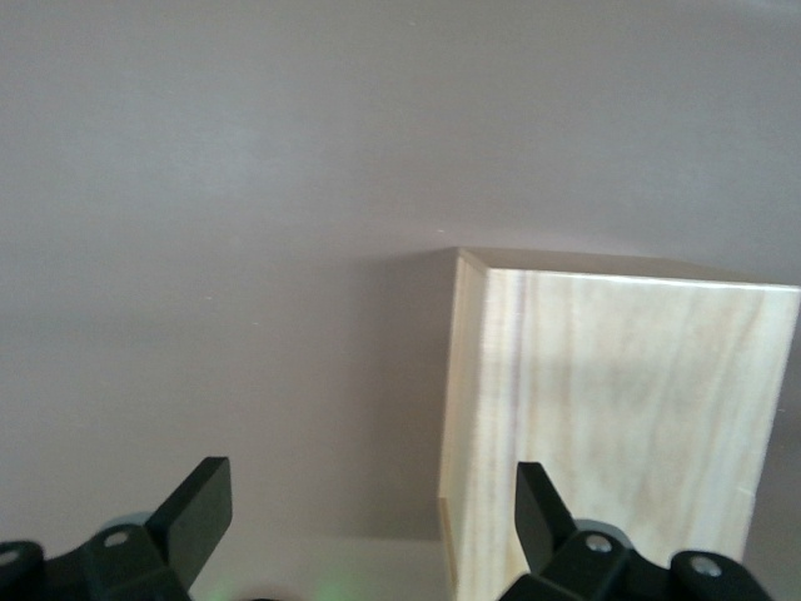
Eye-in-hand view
| jaw tip to the block distance | 310 mm |
